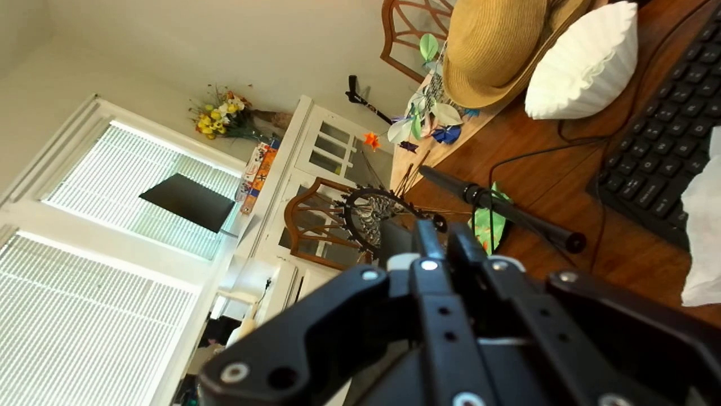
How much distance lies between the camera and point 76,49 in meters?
2.399

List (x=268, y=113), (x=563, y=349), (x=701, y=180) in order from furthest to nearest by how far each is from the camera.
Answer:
(x=268, y=113) > (x=701, y=180) > (x=563, y=349)

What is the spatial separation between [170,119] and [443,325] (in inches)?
105.75

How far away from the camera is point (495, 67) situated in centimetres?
67.1

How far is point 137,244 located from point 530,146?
1.992 m

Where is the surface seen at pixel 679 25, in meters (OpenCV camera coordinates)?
(0.330, -0.188, 0.434)

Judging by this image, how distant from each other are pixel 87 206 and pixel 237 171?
2.557 feet

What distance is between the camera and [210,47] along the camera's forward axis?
2276 mm

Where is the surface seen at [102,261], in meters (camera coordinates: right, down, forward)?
(-1.228, 0.270, 1.947)

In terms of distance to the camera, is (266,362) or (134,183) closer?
(266,362)

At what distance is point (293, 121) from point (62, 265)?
1.304 meters

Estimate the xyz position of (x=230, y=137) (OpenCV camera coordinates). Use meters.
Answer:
(-0.828, -0.414, 2.568)

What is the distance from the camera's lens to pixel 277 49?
7.285ft

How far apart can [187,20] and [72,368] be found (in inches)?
67.92

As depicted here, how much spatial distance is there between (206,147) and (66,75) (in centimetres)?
82.5

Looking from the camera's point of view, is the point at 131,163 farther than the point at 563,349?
Yes

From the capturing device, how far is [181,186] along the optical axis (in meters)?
2.113

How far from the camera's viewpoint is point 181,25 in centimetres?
219.3

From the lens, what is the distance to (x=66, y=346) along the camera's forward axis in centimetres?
173.4

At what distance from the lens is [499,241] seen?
1.853 ft

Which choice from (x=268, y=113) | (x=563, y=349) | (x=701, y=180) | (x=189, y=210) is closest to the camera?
(x=563, y=349)

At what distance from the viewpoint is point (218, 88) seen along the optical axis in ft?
8.224

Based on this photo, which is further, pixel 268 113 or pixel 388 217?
pixel 268 113
